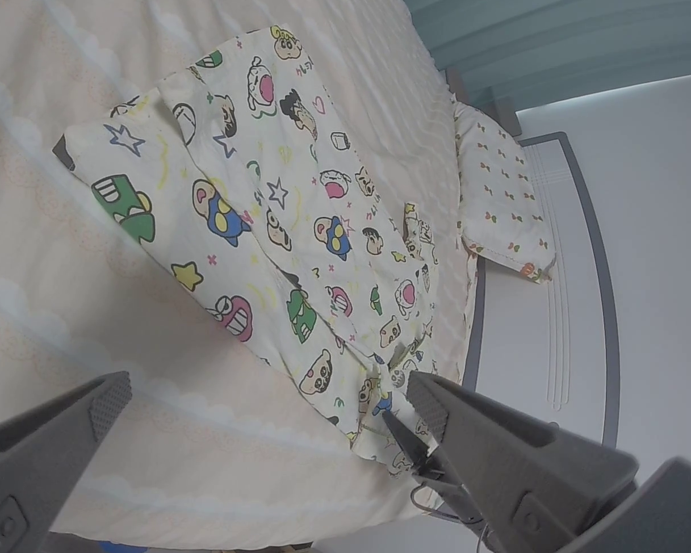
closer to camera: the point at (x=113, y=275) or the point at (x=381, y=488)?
point at (x=113, y=275)
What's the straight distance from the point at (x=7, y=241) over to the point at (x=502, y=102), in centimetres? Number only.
184.9
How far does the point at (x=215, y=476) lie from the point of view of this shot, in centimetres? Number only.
19.9
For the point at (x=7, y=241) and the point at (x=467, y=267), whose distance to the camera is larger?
point at (x=467, y=267)
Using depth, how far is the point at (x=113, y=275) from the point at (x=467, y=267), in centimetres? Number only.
94.0
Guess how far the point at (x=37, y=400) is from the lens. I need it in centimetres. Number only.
10.0
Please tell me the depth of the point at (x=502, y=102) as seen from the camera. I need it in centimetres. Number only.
135.2
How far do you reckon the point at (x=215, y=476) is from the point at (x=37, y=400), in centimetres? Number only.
14.8
